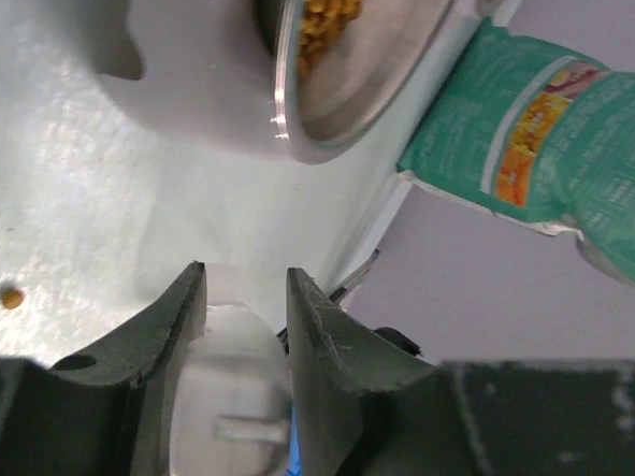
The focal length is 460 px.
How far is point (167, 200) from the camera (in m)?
0.189
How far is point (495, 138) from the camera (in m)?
0.476
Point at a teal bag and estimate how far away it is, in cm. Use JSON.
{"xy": [559, 140], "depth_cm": 42.8}
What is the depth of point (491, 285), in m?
0.877
